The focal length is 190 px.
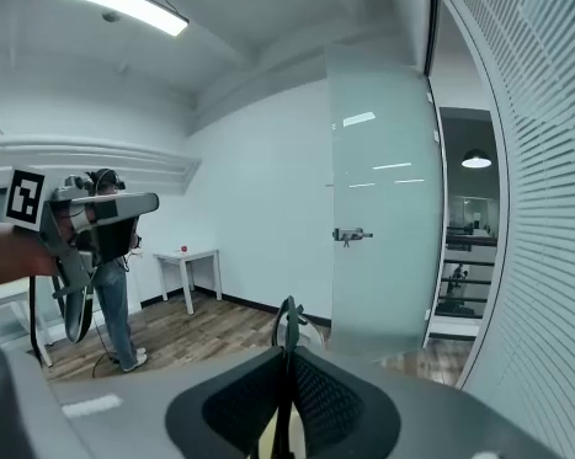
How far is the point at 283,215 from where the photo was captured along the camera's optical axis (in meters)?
1.894

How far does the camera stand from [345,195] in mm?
1059

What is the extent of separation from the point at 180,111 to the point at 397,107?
2919 mm

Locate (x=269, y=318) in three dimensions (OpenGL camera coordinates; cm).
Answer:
(-21.2, -99.7, -194.2)

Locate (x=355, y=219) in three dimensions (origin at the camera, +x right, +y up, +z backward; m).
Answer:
(0.398, 0.064, -1.068)

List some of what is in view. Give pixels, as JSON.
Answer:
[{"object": "glasses", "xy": [287, 315]}]

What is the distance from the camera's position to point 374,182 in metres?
1.077

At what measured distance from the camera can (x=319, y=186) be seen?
5.581ft

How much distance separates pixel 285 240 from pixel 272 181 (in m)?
0.627

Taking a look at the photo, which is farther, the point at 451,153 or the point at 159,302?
the point at 159,302

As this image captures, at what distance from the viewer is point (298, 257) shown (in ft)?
6.056

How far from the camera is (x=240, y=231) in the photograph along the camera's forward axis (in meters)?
2.183

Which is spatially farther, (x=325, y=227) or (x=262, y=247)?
(x=262, y=247)

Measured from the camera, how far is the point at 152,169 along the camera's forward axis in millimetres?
2262

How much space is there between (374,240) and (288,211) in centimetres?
97.0

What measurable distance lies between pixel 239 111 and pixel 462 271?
2950 millimetres

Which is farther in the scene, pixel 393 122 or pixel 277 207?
pixel 277 207

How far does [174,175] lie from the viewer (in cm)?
255.7
